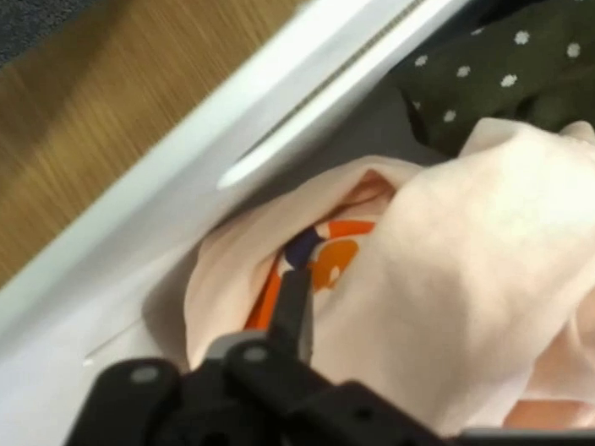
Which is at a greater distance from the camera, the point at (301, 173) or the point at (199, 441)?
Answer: point at (301, 173)
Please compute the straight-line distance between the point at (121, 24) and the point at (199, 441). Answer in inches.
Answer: 8.0
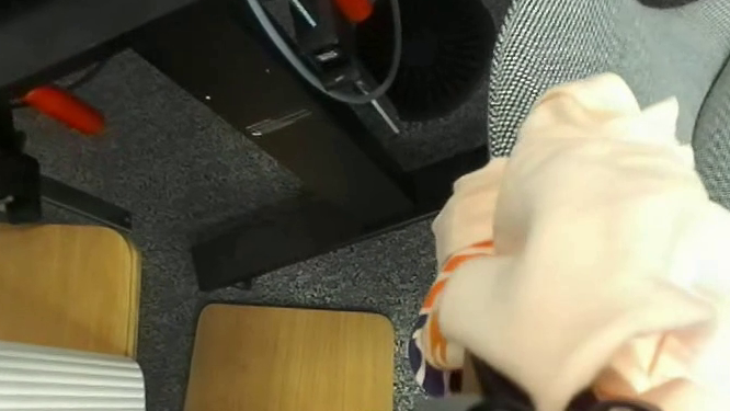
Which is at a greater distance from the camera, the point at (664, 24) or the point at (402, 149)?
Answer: point at (402, 149)
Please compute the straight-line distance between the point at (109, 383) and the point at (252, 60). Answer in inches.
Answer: 11.1
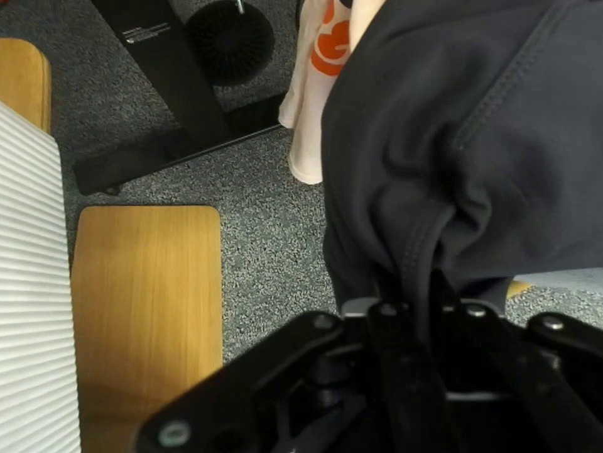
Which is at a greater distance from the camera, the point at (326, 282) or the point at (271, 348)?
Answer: point at (326, 282)
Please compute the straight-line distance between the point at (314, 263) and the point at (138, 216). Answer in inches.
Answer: 15.8
